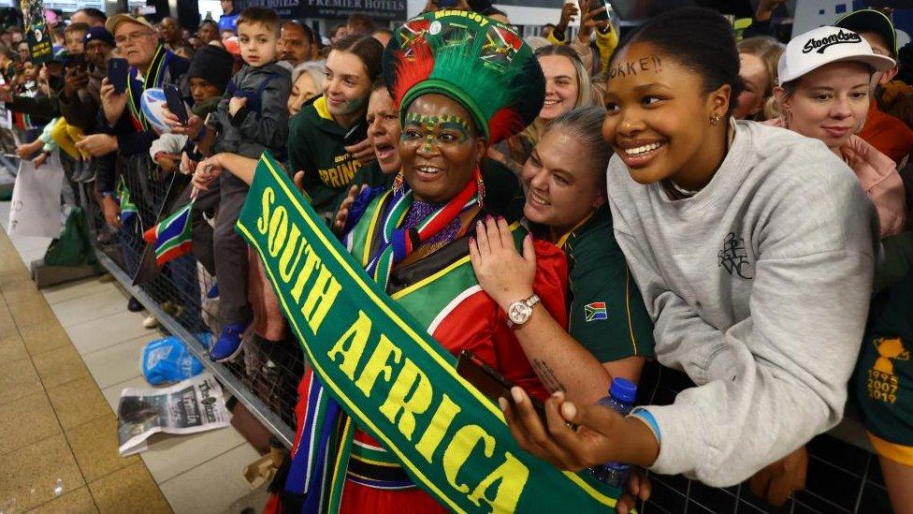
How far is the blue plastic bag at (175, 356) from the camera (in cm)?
289.5
